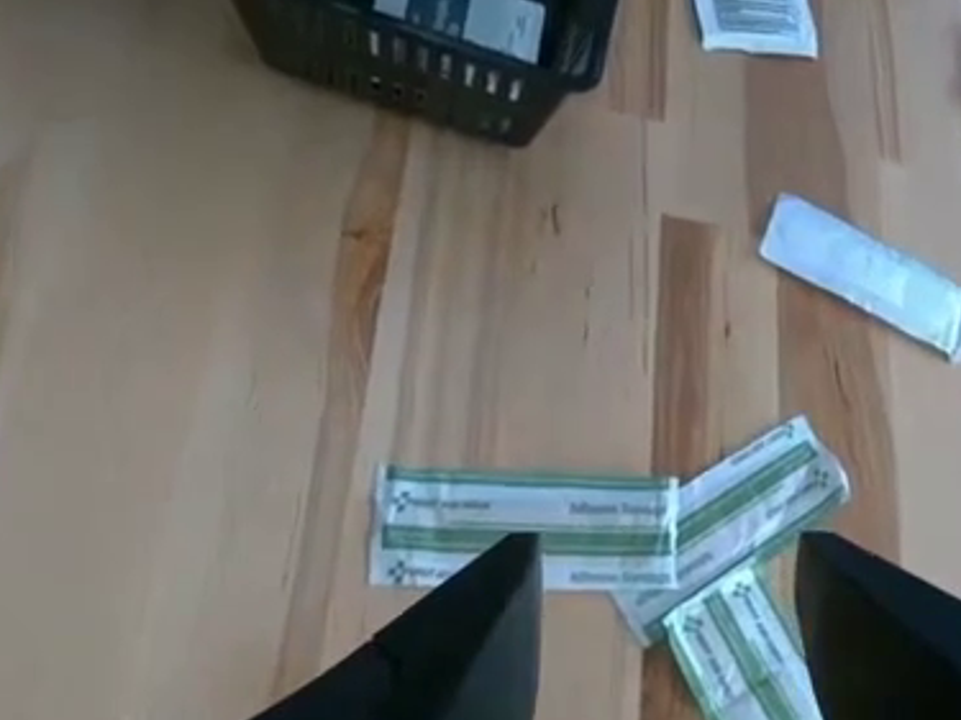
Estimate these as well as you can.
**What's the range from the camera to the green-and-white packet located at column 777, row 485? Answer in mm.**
269 mm.

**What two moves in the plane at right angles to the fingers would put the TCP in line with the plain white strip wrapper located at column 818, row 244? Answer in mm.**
You'd go 68 mm right and 9 mm up.

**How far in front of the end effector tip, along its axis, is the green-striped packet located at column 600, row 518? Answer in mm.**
Approximately 126 mm.

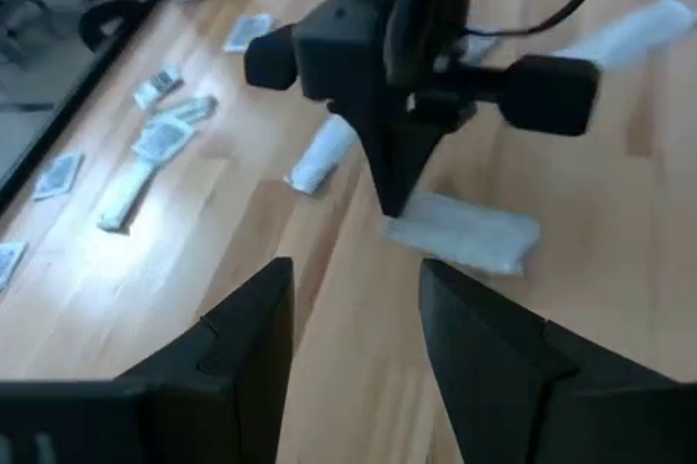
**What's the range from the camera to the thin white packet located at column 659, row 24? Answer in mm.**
325 mm.

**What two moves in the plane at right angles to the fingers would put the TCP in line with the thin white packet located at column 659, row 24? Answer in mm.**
You'd go 223 mm right and 58 mm up.

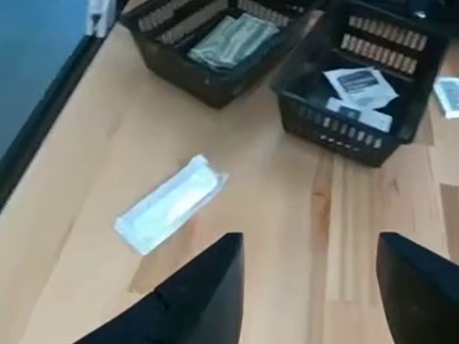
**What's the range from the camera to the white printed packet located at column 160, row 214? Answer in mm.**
321 mm.

